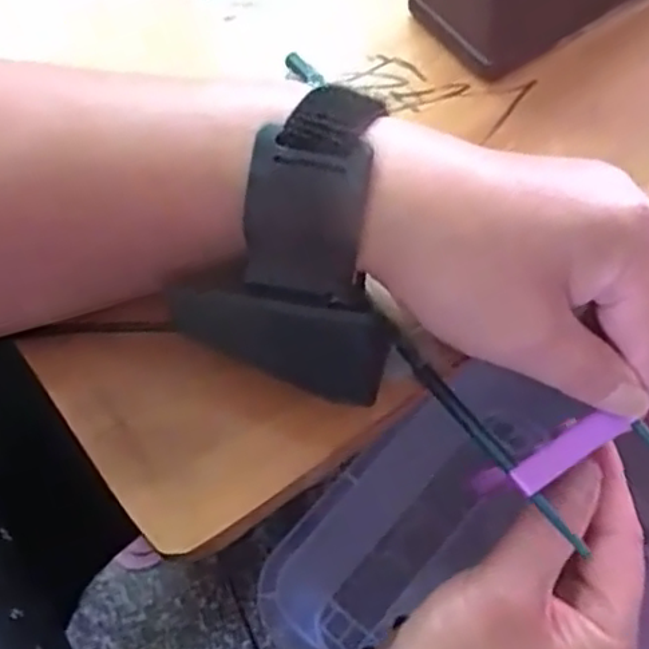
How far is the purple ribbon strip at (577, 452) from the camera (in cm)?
26.3
